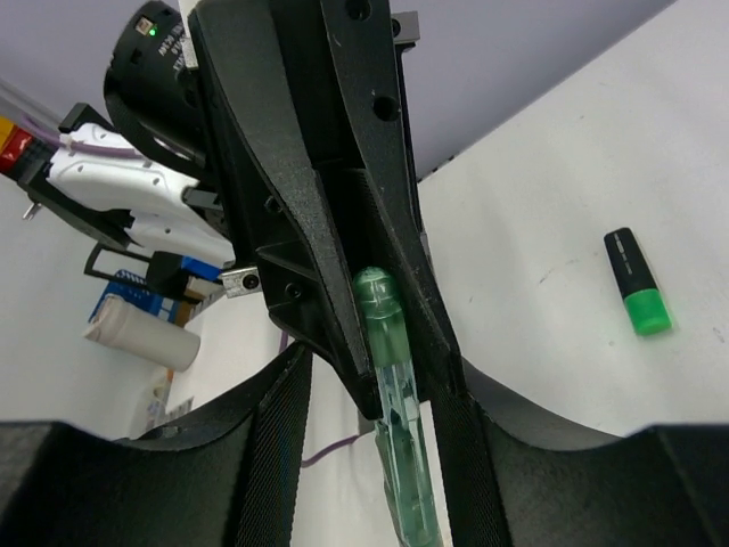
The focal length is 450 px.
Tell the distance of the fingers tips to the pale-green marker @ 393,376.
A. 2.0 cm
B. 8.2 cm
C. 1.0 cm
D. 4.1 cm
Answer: D.
